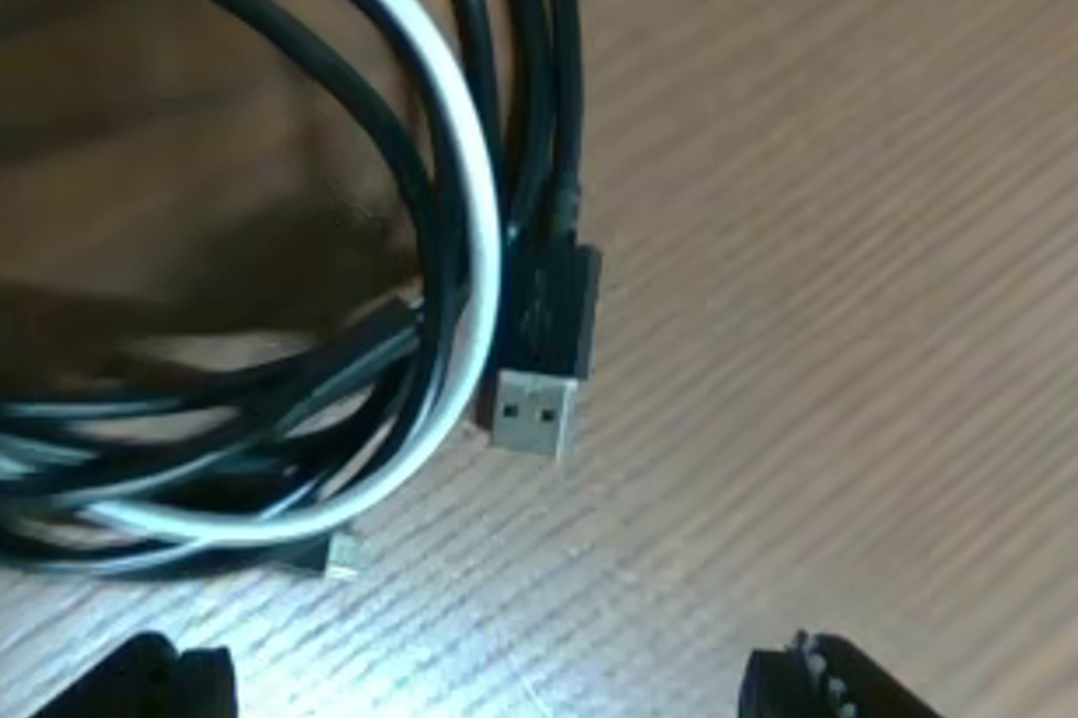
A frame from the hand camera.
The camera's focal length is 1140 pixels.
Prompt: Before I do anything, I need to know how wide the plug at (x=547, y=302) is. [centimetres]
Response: 1.4 centimetres

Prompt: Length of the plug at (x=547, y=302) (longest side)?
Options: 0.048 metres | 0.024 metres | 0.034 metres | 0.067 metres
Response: 0.034 metres

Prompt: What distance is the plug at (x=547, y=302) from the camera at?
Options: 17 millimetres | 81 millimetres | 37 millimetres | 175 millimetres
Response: 175 millimetres

